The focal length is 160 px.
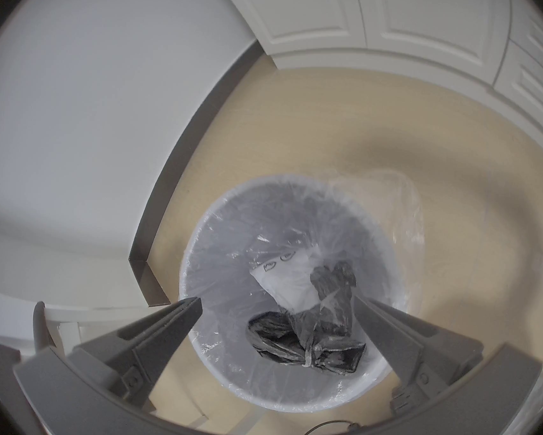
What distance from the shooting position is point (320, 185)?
0.430 ft

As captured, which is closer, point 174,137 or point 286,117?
point 286,117

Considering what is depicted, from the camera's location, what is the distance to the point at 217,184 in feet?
1.81

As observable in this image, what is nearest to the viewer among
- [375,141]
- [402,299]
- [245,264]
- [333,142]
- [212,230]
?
[402,299]

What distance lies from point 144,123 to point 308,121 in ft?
1.92

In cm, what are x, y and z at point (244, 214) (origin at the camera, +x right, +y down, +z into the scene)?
(-3.1, -0.4, 19.0)

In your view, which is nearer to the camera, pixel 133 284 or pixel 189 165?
pixel 133 284

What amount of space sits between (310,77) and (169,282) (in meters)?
0.95

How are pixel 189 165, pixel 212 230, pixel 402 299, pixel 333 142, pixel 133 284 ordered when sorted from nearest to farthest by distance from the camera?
pixel 402 299, pixel 212 230, pixel 333 142, pixel 133 284, pixel 189 165

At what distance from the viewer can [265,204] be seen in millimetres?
177

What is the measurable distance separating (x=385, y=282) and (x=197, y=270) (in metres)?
0.20

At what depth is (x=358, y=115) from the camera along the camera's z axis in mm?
382

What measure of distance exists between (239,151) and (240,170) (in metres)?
0.08

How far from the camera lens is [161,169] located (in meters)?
0.60

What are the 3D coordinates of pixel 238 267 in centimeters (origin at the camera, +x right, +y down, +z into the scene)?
(-4.6, 6.9, 22.1)

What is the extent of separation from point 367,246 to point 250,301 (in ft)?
0.57

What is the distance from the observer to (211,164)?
596 millimetres

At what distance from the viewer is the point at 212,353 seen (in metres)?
0.15

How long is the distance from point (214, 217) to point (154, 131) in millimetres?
601

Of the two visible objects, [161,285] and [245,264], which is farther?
[161,285]

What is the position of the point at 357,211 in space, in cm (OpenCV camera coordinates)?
(6.4, -0.4, 11.4)

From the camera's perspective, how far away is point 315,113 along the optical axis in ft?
1.46

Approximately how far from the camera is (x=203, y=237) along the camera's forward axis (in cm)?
19.2
